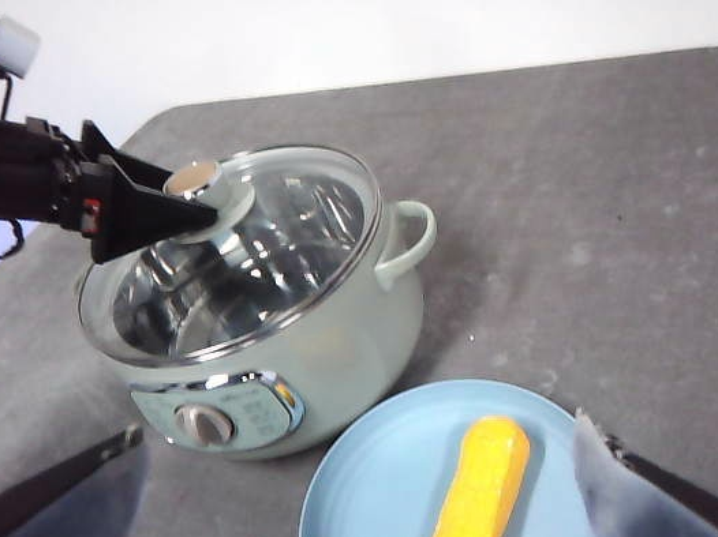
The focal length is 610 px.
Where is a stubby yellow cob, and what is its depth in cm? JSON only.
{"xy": [496, 449], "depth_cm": 38.0}
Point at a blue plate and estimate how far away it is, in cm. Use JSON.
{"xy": [377, 489], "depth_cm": 42.7}
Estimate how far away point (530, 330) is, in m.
0.486
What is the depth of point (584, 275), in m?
0.505
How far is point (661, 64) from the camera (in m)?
0.676
